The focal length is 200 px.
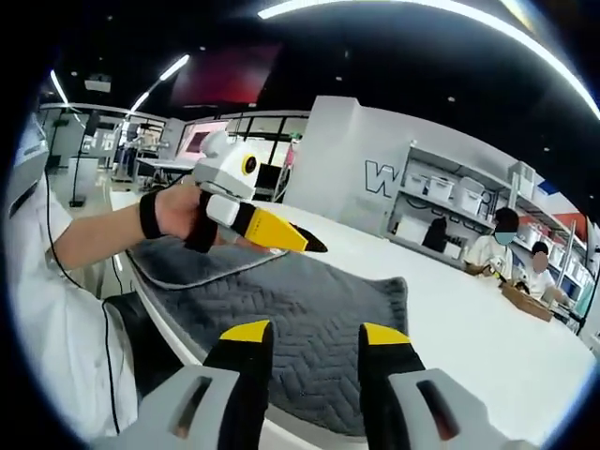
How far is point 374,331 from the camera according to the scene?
93 millimetres

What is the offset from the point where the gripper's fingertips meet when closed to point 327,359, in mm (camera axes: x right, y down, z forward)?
(4, 66, 35)

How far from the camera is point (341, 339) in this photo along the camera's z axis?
0.197m

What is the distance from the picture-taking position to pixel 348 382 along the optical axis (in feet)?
0.448

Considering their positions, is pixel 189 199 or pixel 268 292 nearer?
pixel 189 199

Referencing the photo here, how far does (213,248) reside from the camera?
0.315 meters

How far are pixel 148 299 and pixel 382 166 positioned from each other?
3046 millimetres

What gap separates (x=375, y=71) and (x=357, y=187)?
5.907 feet

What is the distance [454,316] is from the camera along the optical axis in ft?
1.057

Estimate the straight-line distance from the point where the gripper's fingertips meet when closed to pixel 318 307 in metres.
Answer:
0.134

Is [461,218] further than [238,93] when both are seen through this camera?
Yes

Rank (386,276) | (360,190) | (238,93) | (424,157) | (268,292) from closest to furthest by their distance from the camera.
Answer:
(268,292)
(386,276)
(238,93)
(424,157)
(360,190)

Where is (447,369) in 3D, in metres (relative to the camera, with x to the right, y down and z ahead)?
(0.174, 0.174, 0.161)

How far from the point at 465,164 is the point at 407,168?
0.878m

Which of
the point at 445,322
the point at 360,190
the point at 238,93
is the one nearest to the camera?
the point at 445,322

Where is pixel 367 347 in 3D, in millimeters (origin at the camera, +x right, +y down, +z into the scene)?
(26, 53, 78)

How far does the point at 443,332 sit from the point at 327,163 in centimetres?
290.5

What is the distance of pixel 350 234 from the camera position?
3.123 ft

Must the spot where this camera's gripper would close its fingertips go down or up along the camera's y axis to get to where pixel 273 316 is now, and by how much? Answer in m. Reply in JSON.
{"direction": "down", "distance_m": 0.038}

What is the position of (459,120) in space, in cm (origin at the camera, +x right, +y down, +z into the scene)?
(215.4, -164.6, 190.0)

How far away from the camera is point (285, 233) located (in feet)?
0.481

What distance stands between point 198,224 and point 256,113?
5.182 meters

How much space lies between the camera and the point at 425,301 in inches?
14.83

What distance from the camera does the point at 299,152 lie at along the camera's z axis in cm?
301.8

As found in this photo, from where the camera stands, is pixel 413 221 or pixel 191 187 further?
pixel 413 221

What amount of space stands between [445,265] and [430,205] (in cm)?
182.0

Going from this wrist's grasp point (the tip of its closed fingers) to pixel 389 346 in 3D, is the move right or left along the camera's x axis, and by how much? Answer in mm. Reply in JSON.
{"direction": "right", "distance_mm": 25}
